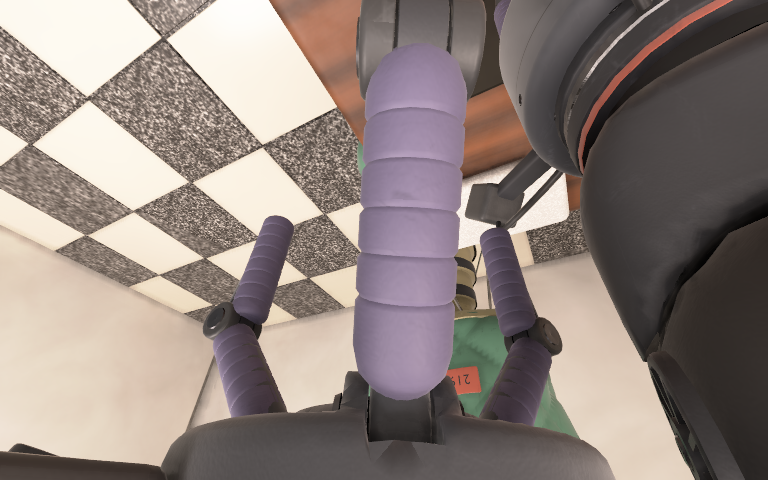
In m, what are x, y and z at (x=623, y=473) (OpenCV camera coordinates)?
(0.828, 0.808, 1.113)

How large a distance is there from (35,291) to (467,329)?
2.199 meters

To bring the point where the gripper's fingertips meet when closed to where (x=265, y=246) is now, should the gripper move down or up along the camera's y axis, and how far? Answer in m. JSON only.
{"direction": "down", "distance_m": 0.027}

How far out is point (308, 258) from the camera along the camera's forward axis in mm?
1732

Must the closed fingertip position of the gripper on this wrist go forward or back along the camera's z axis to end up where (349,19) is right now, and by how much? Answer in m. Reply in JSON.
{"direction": "forward", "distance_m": 0.107}

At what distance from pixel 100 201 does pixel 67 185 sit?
4.81 inches

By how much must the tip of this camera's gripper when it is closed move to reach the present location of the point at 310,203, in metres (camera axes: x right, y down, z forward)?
(-0.327, -0.137, 1.288)

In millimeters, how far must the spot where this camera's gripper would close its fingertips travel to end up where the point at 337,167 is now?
1177

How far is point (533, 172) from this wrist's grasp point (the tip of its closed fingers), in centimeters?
7.8

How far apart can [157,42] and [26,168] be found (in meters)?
0.924

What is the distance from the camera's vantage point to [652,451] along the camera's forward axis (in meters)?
1.111

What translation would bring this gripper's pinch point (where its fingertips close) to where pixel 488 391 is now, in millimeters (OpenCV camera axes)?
(168, 272, 398)

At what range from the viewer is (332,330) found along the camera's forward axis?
6.864 feet

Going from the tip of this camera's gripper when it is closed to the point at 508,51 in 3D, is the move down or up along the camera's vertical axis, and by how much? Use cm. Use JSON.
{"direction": "up", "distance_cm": 5.1}

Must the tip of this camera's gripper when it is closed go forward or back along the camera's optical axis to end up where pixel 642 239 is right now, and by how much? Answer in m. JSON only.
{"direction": "back", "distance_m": 0.062}

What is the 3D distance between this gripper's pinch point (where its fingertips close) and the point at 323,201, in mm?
1312

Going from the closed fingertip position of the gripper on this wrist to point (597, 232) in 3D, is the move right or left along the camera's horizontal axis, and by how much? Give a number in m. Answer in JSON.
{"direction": "right", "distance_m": 0.047}

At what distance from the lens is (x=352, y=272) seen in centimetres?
182.2

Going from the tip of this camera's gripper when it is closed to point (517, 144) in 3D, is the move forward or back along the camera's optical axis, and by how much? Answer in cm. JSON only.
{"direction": "forward", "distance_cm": 18.2}

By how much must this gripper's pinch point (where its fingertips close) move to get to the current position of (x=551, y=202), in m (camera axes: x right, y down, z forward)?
(0.173, -0.015, 0.208)
